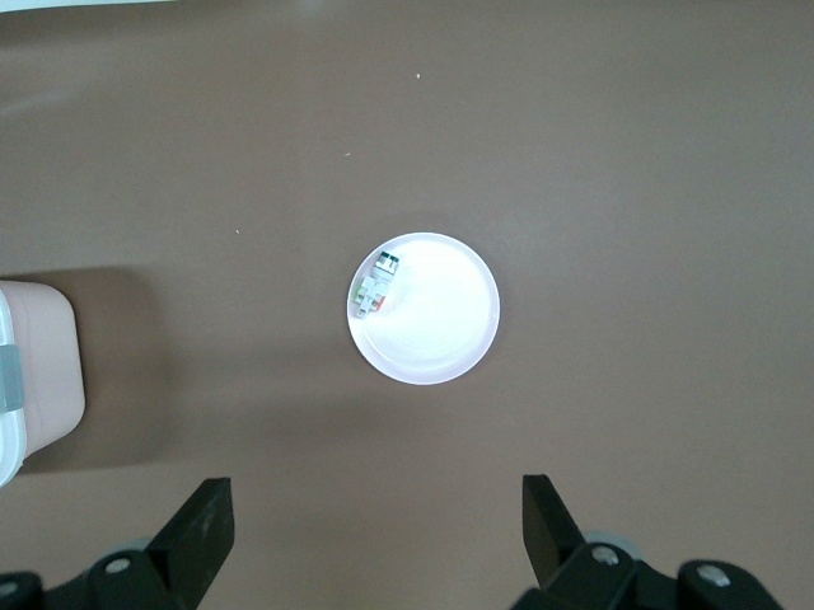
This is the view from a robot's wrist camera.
Determine how far the end effector tips are from the plate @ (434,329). Answer: Around 45.0 cm.
